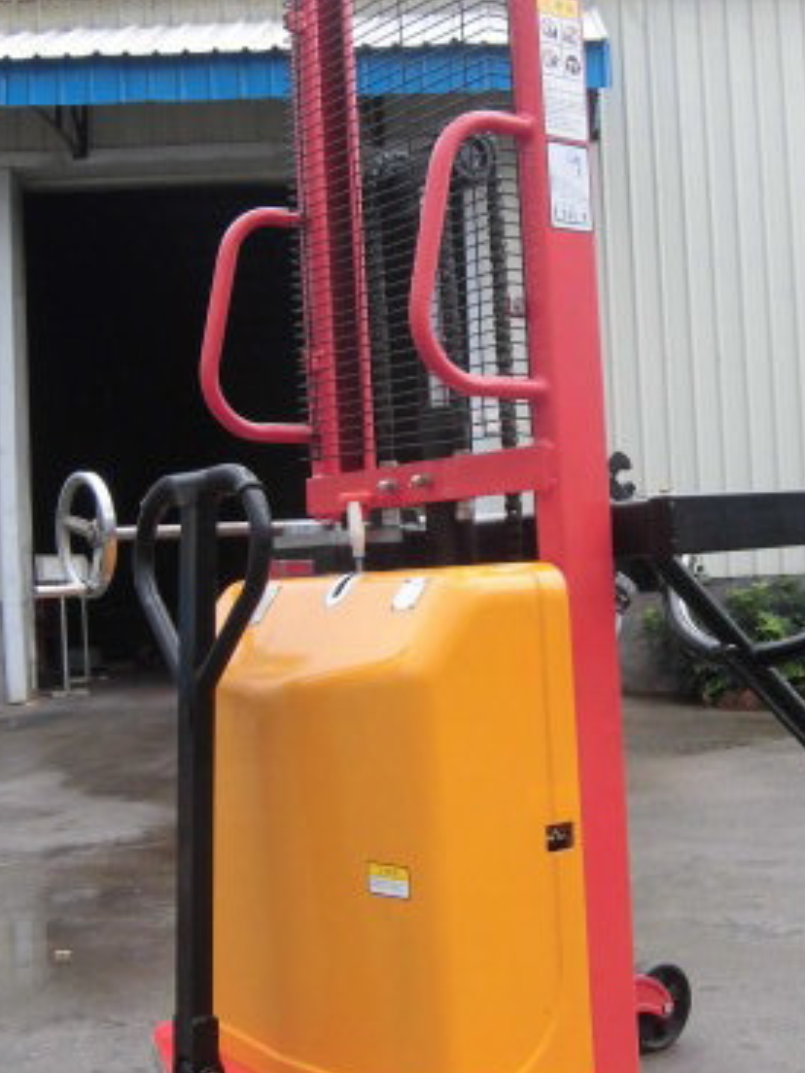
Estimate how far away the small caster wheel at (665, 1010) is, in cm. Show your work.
Opposite edges: (663, 963), (663, 1052)
Actual span ≈ 17.4 cm
Apparent span = 1052 − 963 = 89 px
Focal length ≈ 1400 px
Distance from the camera = focal length × actual span / apparent span = 1400 × 17.4 / 89 = 273.7 cm
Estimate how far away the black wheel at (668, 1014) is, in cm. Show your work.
Opposite edges: (664, 963), (664, 1052)
Actual span ≈ 17.4 cm
Apparent span = 1052 − 963 = 89 px
Distance from the camera = focal length × actual span / apparent span = 1400 × 17.4 / 89 = 273.7 cm
